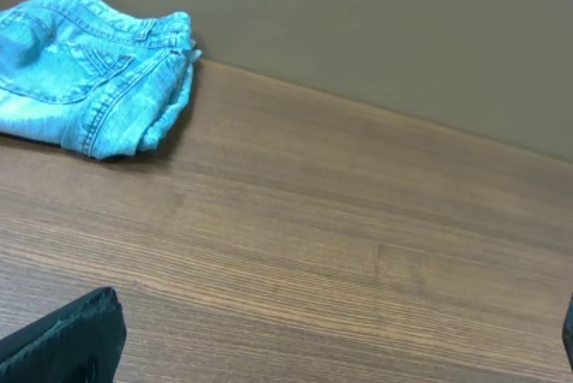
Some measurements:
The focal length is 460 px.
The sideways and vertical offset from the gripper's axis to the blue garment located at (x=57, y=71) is 0.273 m left and 0.049 m down.
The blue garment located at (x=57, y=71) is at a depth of 0.425 m.
